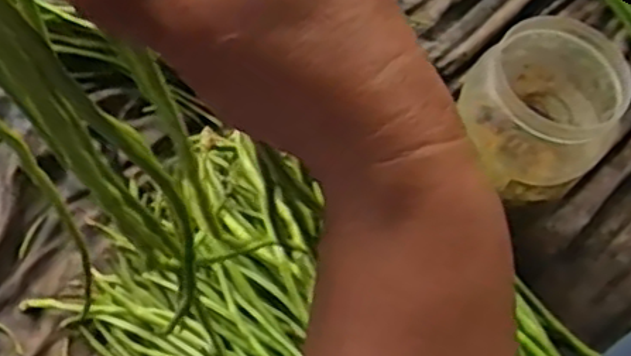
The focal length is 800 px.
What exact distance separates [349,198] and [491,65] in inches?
15.61

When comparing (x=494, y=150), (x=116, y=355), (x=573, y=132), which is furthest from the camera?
(x=116, y=355)

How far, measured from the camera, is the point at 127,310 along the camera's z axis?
27.20 inches

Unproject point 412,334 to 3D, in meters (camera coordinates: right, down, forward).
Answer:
(0.026, 0.041, 0.211)

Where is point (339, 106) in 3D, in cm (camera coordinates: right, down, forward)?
(0.6, -1.9, 20.9)

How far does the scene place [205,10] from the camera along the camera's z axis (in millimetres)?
213

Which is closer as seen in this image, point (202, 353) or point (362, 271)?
point (362, 271)

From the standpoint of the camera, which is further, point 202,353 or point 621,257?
point 621,257

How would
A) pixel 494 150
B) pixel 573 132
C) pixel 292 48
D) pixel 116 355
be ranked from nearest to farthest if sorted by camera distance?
pixel 292 48
pixel 573 132
pixel 494 150
pixel 116 355

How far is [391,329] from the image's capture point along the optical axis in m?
0.213

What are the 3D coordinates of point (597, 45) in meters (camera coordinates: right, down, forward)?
(0.212, -0.099, 0.599)

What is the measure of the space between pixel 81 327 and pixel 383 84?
583 millimetres

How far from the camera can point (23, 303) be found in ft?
2.377

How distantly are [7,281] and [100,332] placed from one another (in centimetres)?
10.4

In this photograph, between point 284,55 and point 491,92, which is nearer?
point 284,55

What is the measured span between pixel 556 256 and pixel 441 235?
536mm

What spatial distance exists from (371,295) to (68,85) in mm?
147

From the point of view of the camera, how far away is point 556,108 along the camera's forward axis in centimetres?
66.5

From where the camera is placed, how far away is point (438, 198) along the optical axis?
0.213 metres

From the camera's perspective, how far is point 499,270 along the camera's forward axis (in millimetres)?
223

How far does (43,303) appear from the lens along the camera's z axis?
0.724 m

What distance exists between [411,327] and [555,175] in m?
0.413

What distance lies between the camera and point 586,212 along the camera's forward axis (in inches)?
28.50
